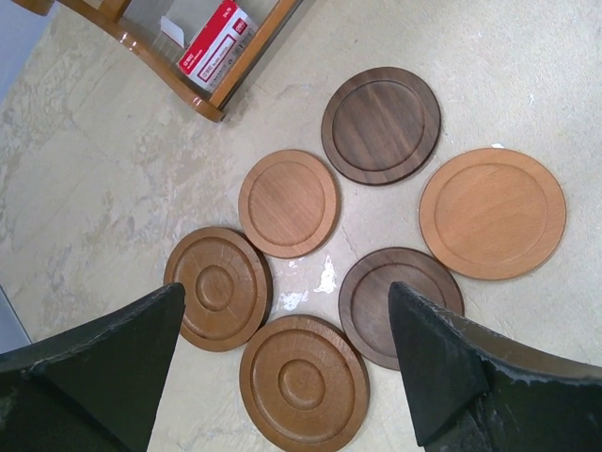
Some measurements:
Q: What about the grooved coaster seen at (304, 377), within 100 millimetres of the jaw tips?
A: no
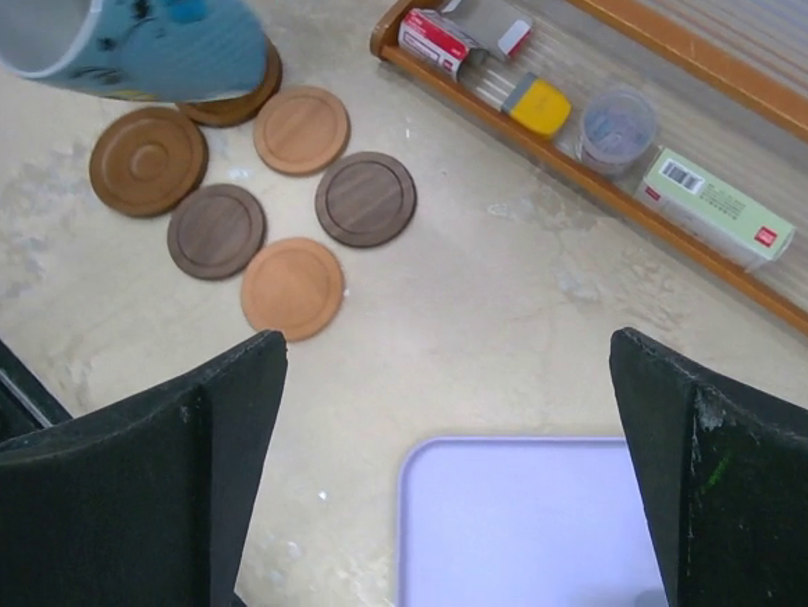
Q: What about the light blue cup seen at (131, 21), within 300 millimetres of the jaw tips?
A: yes
